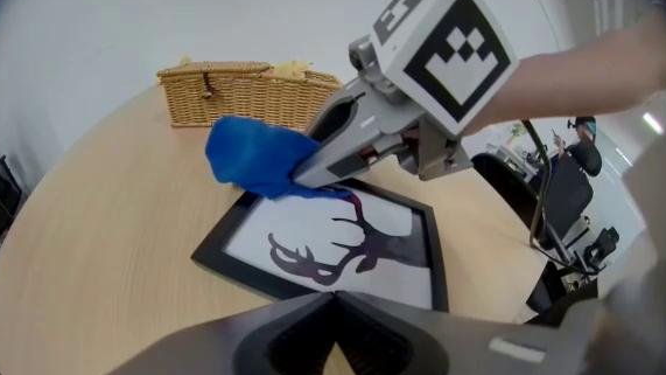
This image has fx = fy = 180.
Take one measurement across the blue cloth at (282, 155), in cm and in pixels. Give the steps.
True size ≈ 6.6 cm
Edge pixels: (270, 199), (290, 129)
Size in pixels = √((290 - 270)² + (199 - 129)²) = 73 px
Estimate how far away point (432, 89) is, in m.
0.066
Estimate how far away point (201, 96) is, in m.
0.216
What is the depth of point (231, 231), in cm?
13.4
